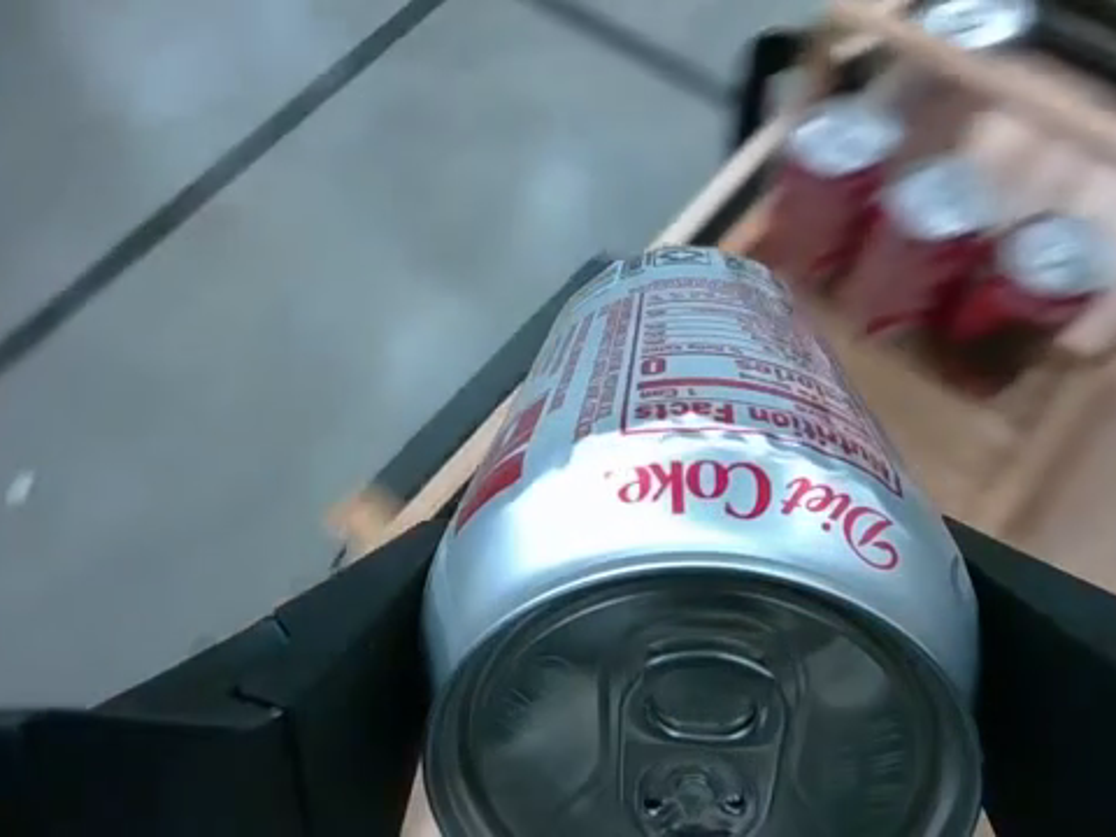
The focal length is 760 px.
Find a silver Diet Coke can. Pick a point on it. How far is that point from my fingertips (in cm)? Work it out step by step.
Where the fingertips would meet: at (681, 556), depth ≈ 11.0 cm
Silver Diet Coke can: at (712, 498), depth ≈ 7.3 cm
Ahead = object depth - fingertip depth = 7.3 - 11.0 = -3.7 cm
Right of the fingertips ≈ 0.0 cm
Down from the fingertips ≈ -1.2 cm
Distance = √(ahead² + right² + down²) = √((-3.7)² + 0.0² + (-1.2)²) = 3.9 cm
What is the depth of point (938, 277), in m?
0.432
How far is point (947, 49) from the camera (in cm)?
39.8
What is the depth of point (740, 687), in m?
0.074
